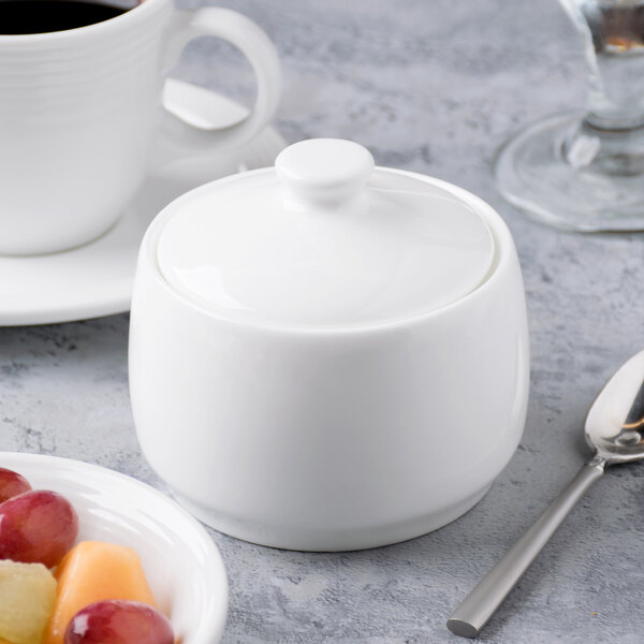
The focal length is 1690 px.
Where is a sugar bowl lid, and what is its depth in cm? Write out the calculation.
Location: (323, 242)
Edge pixels: (159, 242), (491, 242)
Span in the image = 491 − 159 = 332 px
Real span ≈ 7.7 cm
Depth = focal length × real span ÷ span in the image = 1690 × 7.7 ÷ 332 = 39.2 cm
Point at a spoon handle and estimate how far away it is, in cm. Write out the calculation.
Location: (521, 557)
Edge pixels: (456, 634), (602, 458)
Span in the image = √((602 − 456)² + (634 − 458)²) = 229 px
Real span ≈ 5.3 cm
Depth = focal length × real span ÷ span in the image = 1690 × 5.3 ÷ 229 = 39.1 cm
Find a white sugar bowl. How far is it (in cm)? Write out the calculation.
Location: (330, 352)
Edge pixels: (130, 346), (526, 355)
Span in the image = √((526 − 130)² + (355 − 346)²) = 396 px
Real span ≈ 9.1 cm
Depth = focal length × real span ÷ span in the image = 1690 × 9.1 ÷ 396 = 38.8 cm
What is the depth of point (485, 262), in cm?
39.6
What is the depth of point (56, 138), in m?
0.489
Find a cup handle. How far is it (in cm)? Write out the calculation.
Location: (258, 60)
Edge pixels: (211, 150), (234, 11)
Span in the image = √((234 − 211)² + (150 − 11)²) = 141 px
Real span ≈ 4.5 cm
Depth = focal length × real span ÷ span in the image = 1690 × 4.5 ÷ 141 = 53.9 cm
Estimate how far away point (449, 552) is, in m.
0.410
